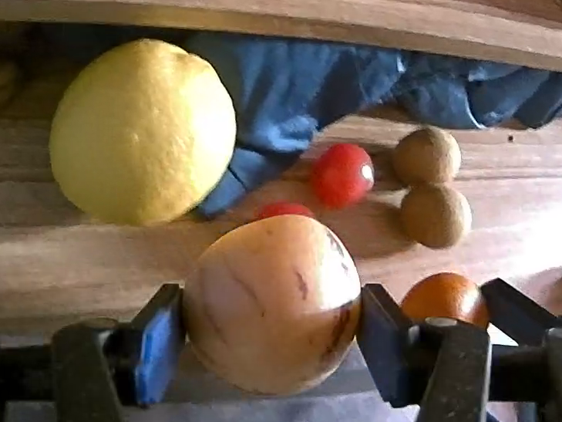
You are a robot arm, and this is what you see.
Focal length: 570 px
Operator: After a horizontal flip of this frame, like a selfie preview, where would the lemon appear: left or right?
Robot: Right.
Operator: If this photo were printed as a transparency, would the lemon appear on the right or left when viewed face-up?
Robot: Left.
